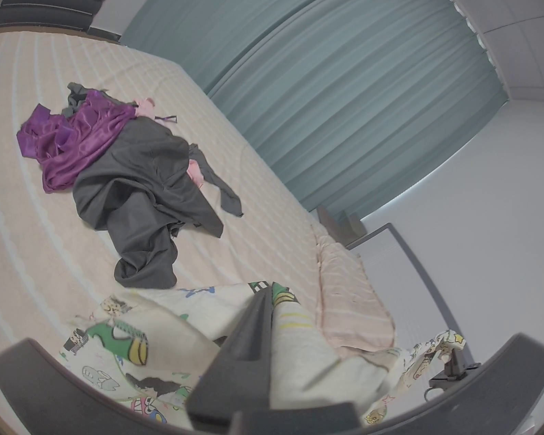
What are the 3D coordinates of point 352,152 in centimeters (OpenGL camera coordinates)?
(65.6, 52.1, -130.5)

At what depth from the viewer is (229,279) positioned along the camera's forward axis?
16.37 inches

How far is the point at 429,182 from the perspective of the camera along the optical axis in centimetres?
117.6

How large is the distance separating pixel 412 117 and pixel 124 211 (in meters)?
1.795

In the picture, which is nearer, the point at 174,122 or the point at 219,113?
the point at 174,122

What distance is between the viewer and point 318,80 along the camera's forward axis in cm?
108.4

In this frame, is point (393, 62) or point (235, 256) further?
point (393, 62)

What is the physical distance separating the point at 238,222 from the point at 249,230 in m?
0.048

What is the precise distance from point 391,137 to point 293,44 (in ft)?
3.533

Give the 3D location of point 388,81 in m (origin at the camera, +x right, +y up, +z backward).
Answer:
(0.911, 1.027, -0.969)

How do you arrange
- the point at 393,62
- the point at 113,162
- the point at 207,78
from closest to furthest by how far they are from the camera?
the point at 113,162 → the point at 393,62 → the point at 207,78

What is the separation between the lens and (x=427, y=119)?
1.028 metres

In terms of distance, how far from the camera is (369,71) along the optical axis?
964 millimetres

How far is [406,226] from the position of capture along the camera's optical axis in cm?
109.4

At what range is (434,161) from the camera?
1.175 m

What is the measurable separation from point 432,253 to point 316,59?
1.539 m

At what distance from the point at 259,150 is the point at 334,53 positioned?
1.001 meters

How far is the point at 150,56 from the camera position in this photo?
0.670 meters

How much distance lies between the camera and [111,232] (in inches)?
9.56

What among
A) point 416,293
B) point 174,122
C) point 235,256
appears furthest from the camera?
point 416,293

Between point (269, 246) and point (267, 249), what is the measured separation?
0.019 m

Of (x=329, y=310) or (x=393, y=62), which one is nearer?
(x=329, y=310)

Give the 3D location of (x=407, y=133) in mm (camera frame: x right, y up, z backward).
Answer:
(1125, 667, -1134)
